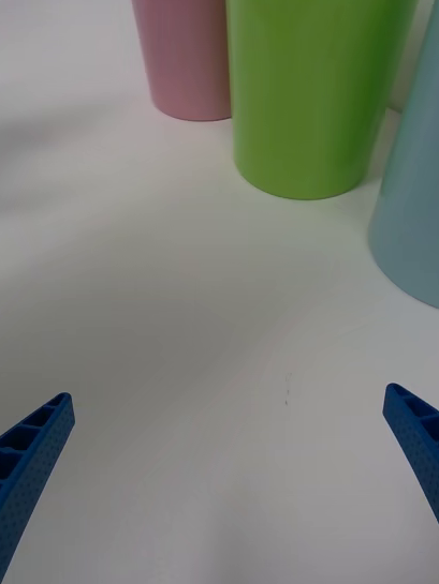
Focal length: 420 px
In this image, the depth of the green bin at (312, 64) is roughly 12.5 inches.
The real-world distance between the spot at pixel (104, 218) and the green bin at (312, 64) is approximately 9.3 inches.
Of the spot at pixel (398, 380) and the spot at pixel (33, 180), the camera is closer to the spot at pixel (398, 380).
